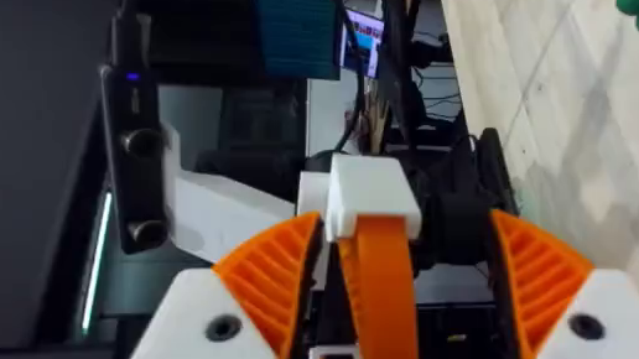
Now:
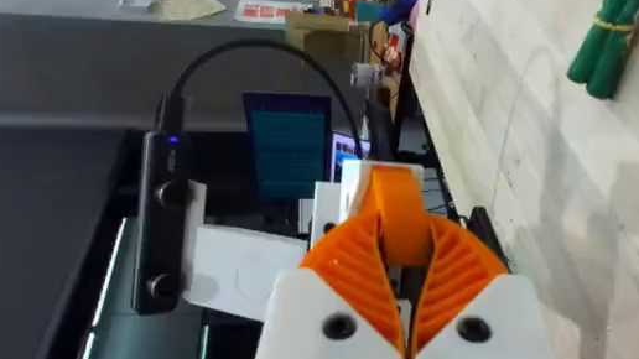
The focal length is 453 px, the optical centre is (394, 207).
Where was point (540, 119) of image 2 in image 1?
[573, 44]
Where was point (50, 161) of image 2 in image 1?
[43, 21]
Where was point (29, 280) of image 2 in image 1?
[38, 147]
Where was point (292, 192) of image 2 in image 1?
[300, 71]
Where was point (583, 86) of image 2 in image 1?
[633, 18]
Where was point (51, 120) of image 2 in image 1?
out of view
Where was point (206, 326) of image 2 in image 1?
hidden
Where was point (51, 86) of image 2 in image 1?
out of view
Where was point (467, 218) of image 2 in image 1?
[477, 138]
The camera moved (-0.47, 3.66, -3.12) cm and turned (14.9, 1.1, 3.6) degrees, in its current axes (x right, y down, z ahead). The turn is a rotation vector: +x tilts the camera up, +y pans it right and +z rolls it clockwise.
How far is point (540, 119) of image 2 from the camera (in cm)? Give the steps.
In image 1: (573, 44)
Lens distortion: small
With the camera's turn undone = (573, 44) rotated by (-14.9, -1.1, -3.6) degrees = (547, 159)
Parallax in y = 159 - 119 = 40 px
Pixels from centre = 159 - 207 = -48 px
Depth = (focal length * move down - pixels from centre * move ahead) / parallax = (453 * 3.66 - (-48) * (-3.12)) / 40 = (1657.98 - 149.76) / 40 = 1508.22 / 40 = 37.7 cm
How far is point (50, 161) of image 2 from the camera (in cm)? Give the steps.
In image 1: (43, 21)
Lens distortion: small
With the camera's turn undone = (43, 21) rotated by (-14.9, -1.1, -3.6) degrees = (44, 167)
Parallax in x = 44 - 50 = -6 px, too small to triangulate
Depth by eye ≈ 265.8 cm
